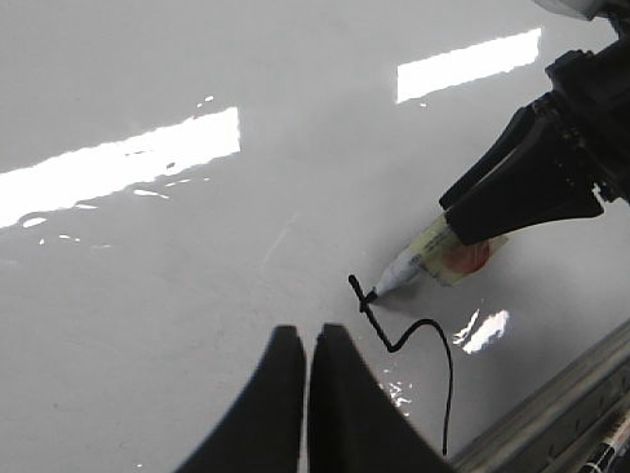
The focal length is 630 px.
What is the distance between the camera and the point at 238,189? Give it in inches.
I'd say 13.8in.

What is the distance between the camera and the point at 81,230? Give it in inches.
I'd say 11.9in.

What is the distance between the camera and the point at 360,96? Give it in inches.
I'd say 16.4in.

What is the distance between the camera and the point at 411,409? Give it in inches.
I'd say 13.7in.

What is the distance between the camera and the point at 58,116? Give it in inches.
I'd say 12.5in.

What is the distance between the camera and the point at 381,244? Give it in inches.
I'd say 14.9in.

